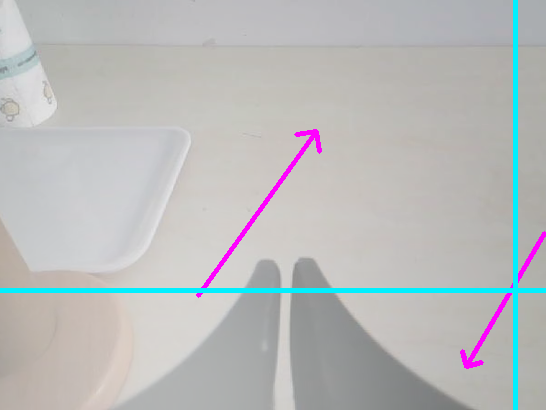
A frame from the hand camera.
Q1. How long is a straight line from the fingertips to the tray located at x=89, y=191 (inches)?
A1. 13.7

